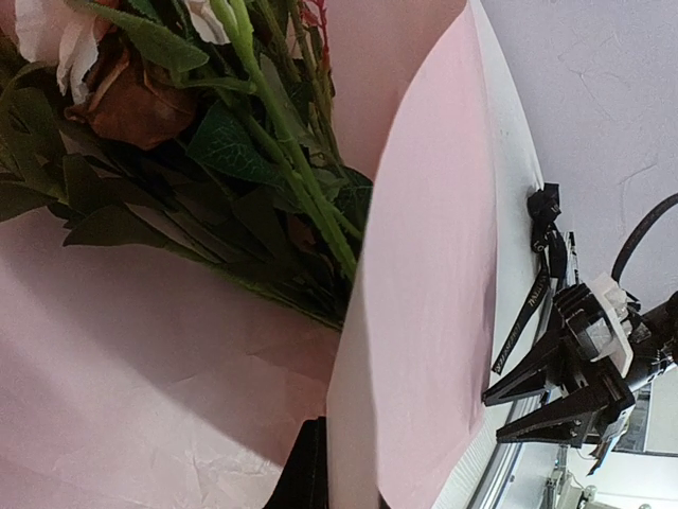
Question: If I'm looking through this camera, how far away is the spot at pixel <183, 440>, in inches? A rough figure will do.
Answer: About 5 inches.

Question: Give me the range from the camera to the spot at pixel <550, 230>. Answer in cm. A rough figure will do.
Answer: Estimated at 49 centimeters.

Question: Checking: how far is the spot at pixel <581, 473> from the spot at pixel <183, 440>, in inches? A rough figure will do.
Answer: Roughly 55 inches in a straight line.

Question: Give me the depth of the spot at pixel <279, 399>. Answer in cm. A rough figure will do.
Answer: The spot at pixel <279, 399> sits about 16 centimeters away.

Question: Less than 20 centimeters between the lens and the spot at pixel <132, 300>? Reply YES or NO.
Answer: YES

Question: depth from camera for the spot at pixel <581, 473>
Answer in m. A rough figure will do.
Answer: Somewhere near 0.89 meters.

